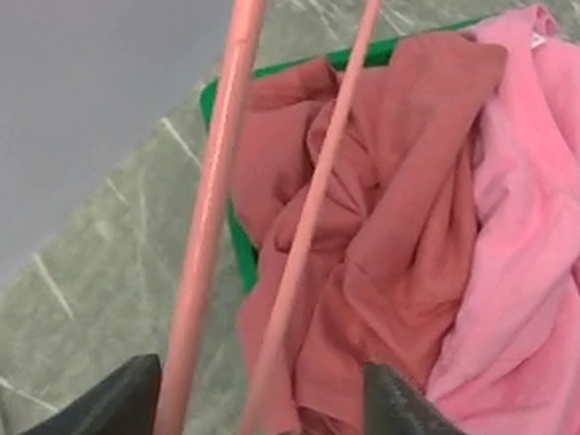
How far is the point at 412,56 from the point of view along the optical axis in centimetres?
50.5

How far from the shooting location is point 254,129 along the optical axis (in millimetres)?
524

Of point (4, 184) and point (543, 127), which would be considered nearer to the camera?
point (543, 127)

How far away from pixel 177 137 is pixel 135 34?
9.1 centimetres

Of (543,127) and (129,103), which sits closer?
(543,127)

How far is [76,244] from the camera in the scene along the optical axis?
0.587 meters

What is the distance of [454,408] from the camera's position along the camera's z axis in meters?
0.420

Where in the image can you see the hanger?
[224,163]

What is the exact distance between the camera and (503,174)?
0.457 meters

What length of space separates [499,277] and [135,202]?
0.294m

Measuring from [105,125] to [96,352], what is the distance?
0.565ft

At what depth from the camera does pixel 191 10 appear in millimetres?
607

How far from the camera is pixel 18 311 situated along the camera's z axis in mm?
563

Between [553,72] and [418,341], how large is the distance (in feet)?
0.627

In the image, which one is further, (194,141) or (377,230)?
(194,141)

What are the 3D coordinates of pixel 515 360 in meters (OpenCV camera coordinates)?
(0.129, 0.082, 0.437)

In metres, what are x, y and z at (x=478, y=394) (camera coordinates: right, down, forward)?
(0.106, 0.100, 0.428)

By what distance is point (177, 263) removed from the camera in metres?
0.571
